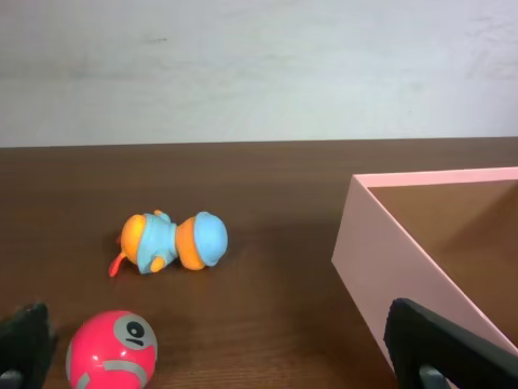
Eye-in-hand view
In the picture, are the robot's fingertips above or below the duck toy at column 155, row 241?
below
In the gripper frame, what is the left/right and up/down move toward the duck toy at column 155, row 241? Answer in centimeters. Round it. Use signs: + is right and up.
(-6, -11)
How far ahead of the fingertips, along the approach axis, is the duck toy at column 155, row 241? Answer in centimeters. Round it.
21
